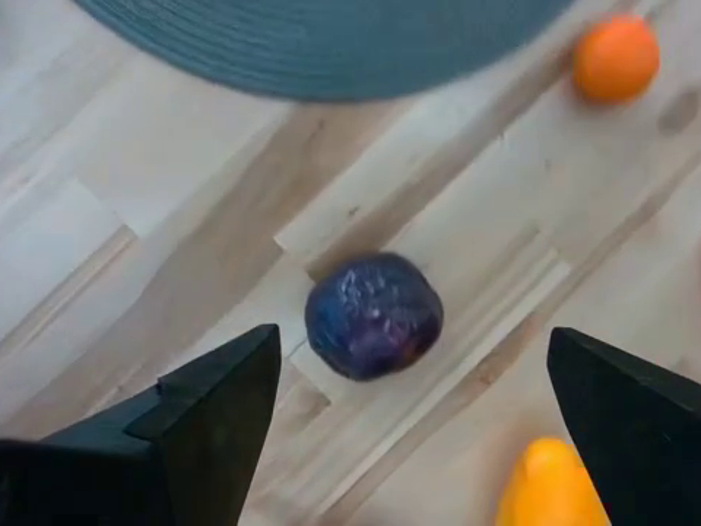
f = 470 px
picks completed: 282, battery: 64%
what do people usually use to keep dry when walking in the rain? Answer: an umbrella or a raincoat
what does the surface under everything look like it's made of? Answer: it looks like it's made of light wood planks.
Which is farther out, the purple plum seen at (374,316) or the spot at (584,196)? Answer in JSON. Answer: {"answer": "spot at (584,196)"}
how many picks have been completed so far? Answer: 282 picks
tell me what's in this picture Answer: a dark purple, plum-like object sits between two black gripper fingers on a pale wooden surface, with an orange round thing, a yellow object and part of a round blue-grey mat around it.
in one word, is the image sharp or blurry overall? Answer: blurry
